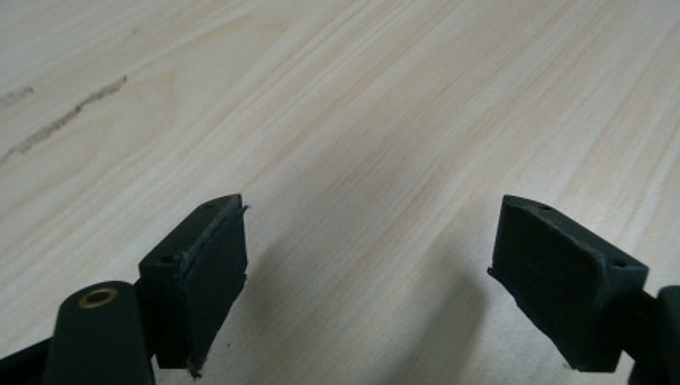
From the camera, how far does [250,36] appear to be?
16.2cm

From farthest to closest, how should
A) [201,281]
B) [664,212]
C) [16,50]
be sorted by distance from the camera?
[16,50] → [664,212] → [201,281]

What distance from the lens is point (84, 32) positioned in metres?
0.16

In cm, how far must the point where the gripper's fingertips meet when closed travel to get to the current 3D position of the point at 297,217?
2.8

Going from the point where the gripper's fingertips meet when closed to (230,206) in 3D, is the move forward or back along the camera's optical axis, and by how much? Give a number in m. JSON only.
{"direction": "back", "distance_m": 0.025}

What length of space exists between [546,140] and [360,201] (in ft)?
0.27

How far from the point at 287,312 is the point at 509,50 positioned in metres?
0.15

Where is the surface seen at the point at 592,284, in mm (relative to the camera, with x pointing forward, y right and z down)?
(66, 48, 18)

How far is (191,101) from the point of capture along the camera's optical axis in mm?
146

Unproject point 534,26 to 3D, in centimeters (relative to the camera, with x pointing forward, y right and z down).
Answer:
(17.0, 9.6, -8.2)

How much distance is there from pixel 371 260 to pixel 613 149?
11.1 cm

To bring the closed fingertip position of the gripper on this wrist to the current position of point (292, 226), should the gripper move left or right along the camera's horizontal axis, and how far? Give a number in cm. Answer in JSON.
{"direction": "left", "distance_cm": 2.7}

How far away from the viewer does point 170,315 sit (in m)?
0.07

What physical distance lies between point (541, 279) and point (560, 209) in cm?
6.5

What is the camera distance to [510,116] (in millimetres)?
148

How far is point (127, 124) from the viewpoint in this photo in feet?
0.46

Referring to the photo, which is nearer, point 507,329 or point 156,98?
point 507,329

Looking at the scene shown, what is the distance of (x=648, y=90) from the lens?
15.4 cm

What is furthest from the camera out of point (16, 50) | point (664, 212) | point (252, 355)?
point (16, 50)

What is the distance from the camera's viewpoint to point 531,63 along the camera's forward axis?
160mm

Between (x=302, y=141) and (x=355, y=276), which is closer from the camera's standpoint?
(x=355, y=276)

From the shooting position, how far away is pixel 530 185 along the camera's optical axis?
0.14 meters

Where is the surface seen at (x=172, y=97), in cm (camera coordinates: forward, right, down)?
(14.6, -7.1, -4.0)

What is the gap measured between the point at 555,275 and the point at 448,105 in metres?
0.09

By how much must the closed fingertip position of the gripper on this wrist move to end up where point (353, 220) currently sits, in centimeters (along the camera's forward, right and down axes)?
(1.4, -0.5, 0.3)

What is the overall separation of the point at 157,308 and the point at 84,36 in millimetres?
156
